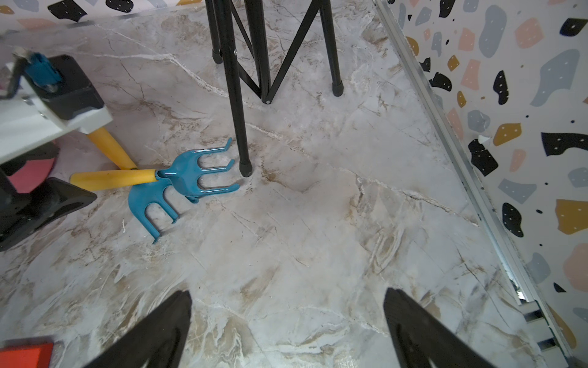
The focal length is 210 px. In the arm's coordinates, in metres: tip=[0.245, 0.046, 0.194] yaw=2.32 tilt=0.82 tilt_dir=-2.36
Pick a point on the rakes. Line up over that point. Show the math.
Rakes: at (187, 178)
Where the gripper would land: (295, 277)
Offset right in the image ≈ -0.154 m
Offset up in the image ≈ 0.121 m
Image right, in the arm's axes = (cos(yaw), sin(yaw)) = (cos(2.32), sin(2.32)) = (-0.681, 0.732)
Image up, in the arm's axes = (-sin(yaw), cos(yaw)) = (-0.732, -0.681)
Move = offset right × image right + offset up × image up = -0.154 × (-0.681, 0.732) + 0.121 × (-0.732, -0.681) = (0.016, -0.195) m
Target = tip + move = (0.245, 0.046) + (0.016, -0.195) = (0.261, -0.149) m
Distance to move = √(0.016² + (-0.195)²) = 0.196 m
Lined up to begin with (within 0.02 m)? 0.196 ≥ 0.02, so no
